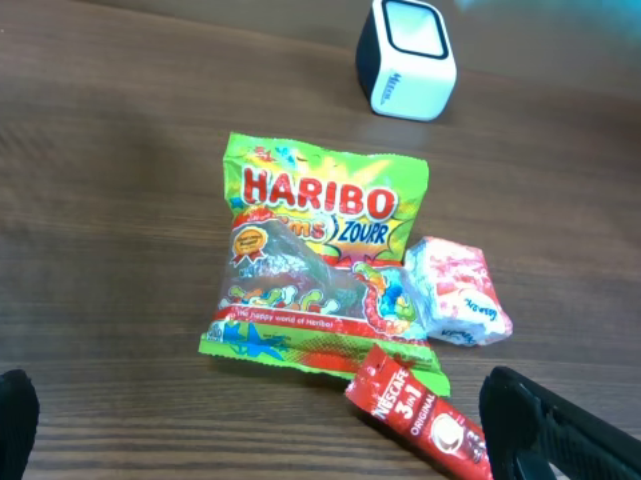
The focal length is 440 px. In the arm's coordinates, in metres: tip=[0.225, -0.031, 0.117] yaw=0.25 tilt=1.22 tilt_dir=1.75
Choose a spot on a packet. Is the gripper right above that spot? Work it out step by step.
Packet: pixel (386, 392)
Going straight down, the gripper lands: below the picture
Error right in the picture ≈ 0.089 m
Error up in the picture ≈ 0.056 m
Picture right, in the arm's axes = (cos(yaw), sin(yaw)) = (cos(0.25), sin(0.25)) = (0.969, 0.247)
Picture up, in the arm's axes = (-sin(yaw), cos(yaw)) = (-0.247, 0.969)
Move = error right × picture right + error up × picture up = 0.089 × (0.969, 0.247) + 0.056 × (-0.247, 0.969) = (0.072, 0.076) m
Goal = tip + move = (0.225, -0.031) + (0.072, 0.076) = (0.297, 0.045) m
Length of the move = √(0.072² + 0.076²) = 0.105 m
Lined up (within 0.02 m)? 0.105 ≥ 0.02, so no
